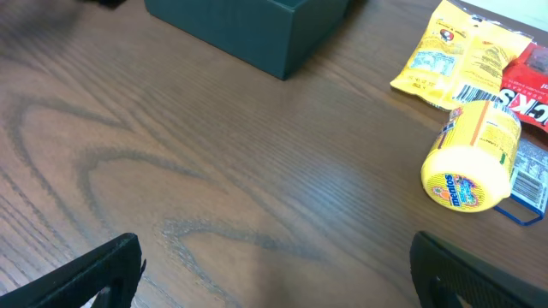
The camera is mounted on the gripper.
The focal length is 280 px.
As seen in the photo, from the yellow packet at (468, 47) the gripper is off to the left.
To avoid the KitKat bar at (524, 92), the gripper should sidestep left.
